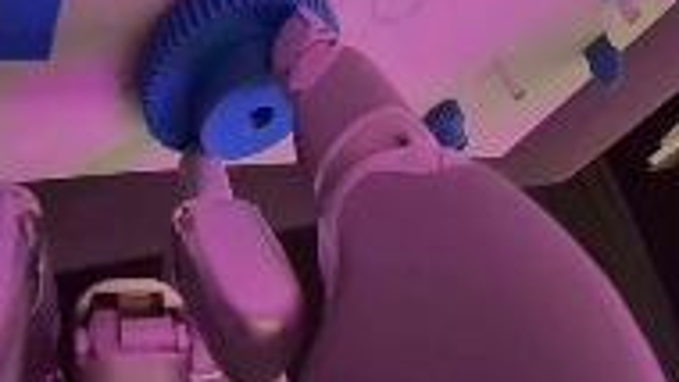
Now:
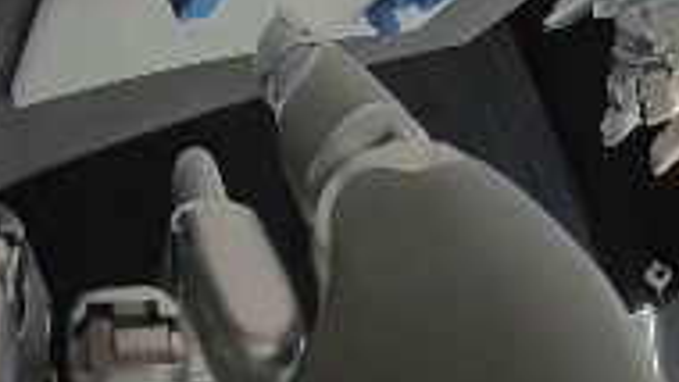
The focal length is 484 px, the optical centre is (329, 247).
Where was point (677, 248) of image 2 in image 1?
out of view
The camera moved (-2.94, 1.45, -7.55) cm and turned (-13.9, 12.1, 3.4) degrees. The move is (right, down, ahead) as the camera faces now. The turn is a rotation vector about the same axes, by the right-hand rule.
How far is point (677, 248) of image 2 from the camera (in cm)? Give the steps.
Match in image 1: out of view, so can't triangulate
Estimated depth ≈ 249.7 cm
